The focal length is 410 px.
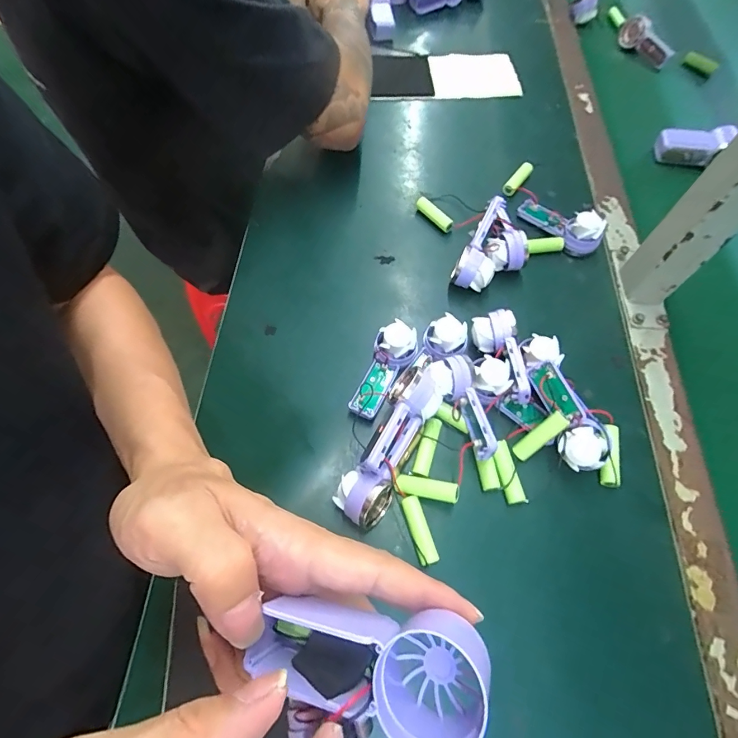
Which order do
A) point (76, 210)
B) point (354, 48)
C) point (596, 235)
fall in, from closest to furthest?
point (76, 210) → point (596, 235) → point (354, 48)

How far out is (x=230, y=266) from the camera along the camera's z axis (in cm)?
70.0

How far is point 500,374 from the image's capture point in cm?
35.0

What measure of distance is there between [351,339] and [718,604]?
1.177 feet

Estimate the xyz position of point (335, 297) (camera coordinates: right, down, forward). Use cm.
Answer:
(-3.6, -7.7, 44.1)

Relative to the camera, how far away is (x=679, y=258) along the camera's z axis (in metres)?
0.37

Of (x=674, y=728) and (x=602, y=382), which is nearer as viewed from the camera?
(x=674, y=728)

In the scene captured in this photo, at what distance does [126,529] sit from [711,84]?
0.98 metres

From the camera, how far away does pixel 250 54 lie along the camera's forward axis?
0.38 m

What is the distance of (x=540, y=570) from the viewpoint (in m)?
0.32

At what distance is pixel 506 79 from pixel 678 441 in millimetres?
594

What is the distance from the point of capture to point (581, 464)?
1.046 feet

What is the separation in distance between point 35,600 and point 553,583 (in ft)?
1.15

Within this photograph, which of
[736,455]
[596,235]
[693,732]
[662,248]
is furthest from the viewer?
[736,455]

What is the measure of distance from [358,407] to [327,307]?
0.422 ft

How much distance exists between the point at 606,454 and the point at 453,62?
26.26 inches

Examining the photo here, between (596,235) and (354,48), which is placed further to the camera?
(354,48)

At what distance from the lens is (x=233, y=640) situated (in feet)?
0.51

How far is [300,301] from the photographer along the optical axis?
43.7 cm

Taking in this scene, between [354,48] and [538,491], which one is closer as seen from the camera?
[538,491]

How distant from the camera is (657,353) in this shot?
39.8 centimetres

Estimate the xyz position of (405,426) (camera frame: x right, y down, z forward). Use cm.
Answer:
(2.9, 4.6, 33.0)

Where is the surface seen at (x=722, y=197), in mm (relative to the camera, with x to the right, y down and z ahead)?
(267, -130, 312)
